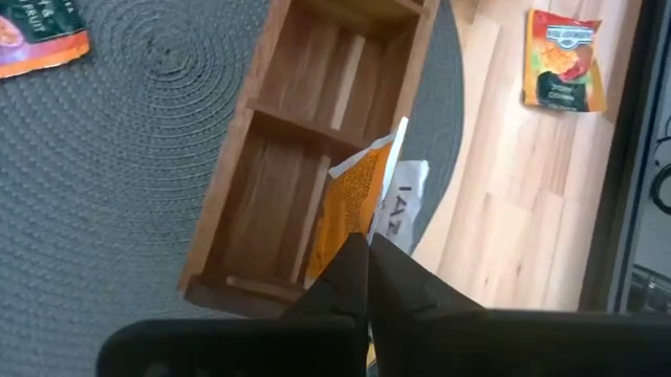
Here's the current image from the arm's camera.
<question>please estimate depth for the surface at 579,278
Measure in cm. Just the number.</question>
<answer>26.2</answer>
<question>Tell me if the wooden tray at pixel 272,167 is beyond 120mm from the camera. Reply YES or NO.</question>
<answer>YES</answer>
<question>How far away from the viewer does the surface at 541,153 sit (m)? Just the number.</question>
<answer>0.256</answer>
